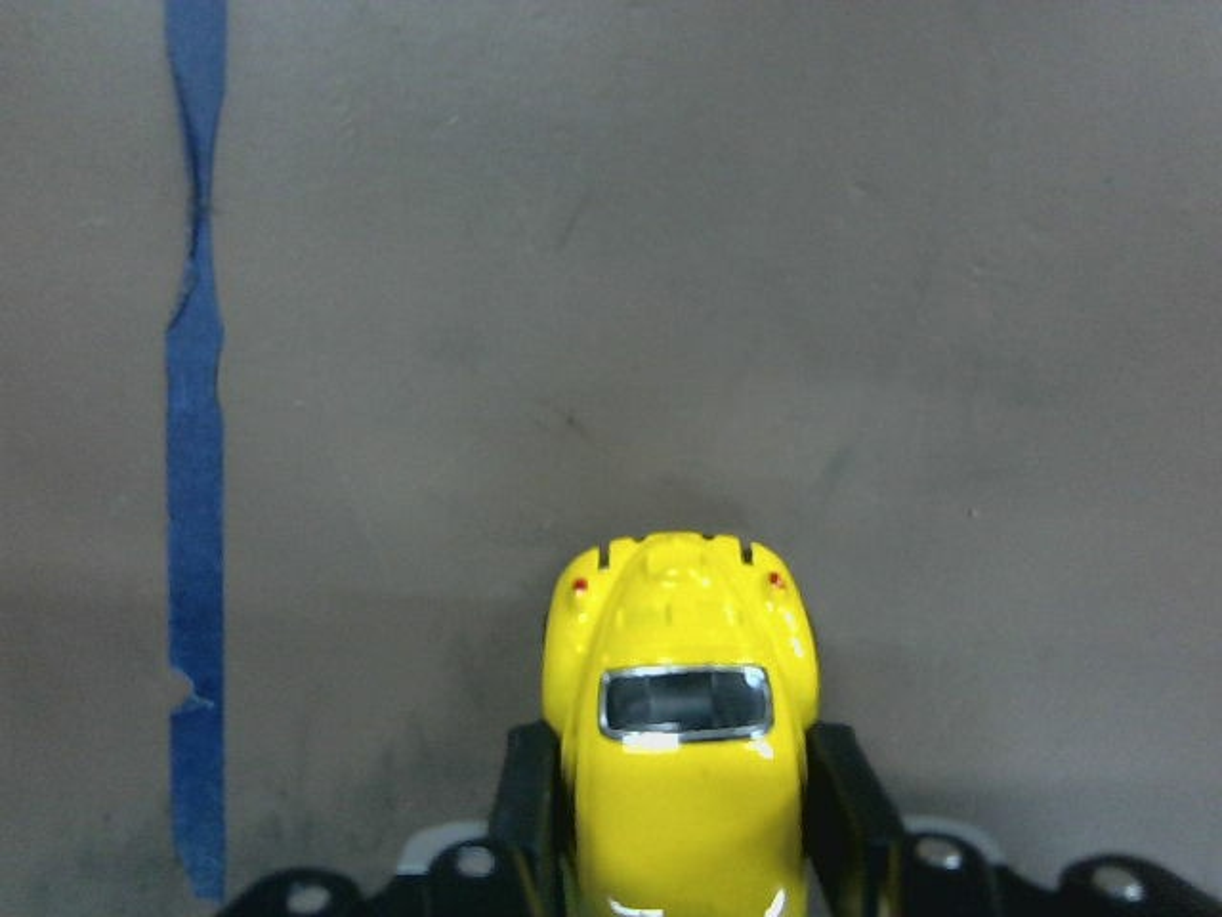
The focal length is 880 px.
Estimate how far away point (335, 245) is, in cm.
15.4
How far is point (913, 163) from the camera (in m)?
0.155
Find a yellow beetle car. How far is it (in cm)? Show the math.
Pixel: (680, 667)
Edges: (550, 725), (810, 725)
Span in the image = 810 - 550 = 260 px
Real span ≈ 4.3 cm
Depth = focal length * real span / span in the image = 880 * 4.3 / 260 = 14.6 cm
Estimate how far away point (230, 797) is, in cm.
16.9
